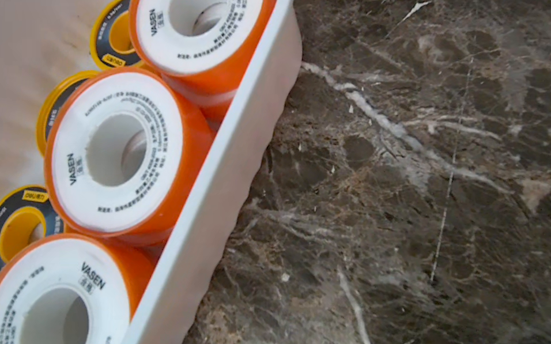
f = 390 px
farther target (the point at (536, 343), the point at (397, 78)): the point at (397, 78)
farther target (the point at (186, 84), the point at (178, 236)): the point at (186, 84)
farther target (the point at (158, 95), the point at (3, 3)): the point at (3, 3)
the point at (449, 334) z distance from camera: 17.0 cm
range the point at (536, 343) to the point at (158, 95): 19.2 cm
